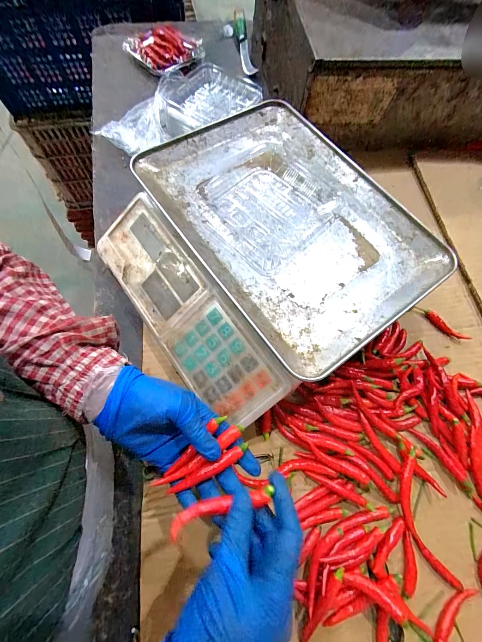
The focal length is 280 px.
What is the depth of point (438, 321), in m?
0.386
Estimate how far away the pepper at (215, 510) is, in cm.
21.1
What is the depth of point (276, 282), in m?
0.299
